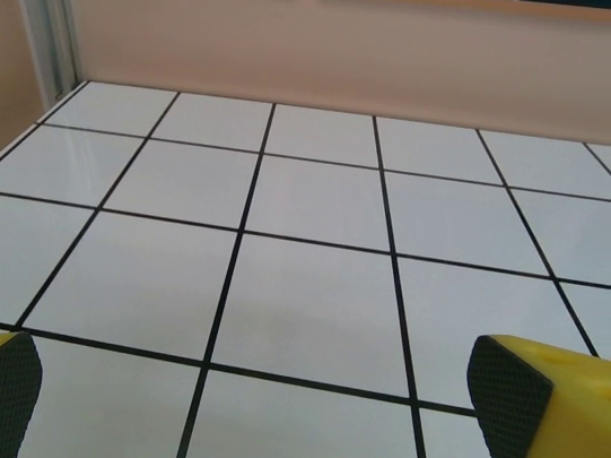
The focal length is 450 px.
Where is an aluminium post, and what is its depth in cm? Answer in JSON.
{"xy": [52, 9], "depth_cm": 44.6}
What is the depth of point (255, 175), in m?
0.351
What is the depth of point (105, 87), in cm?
46.9
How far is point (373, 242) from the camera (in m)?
0.295
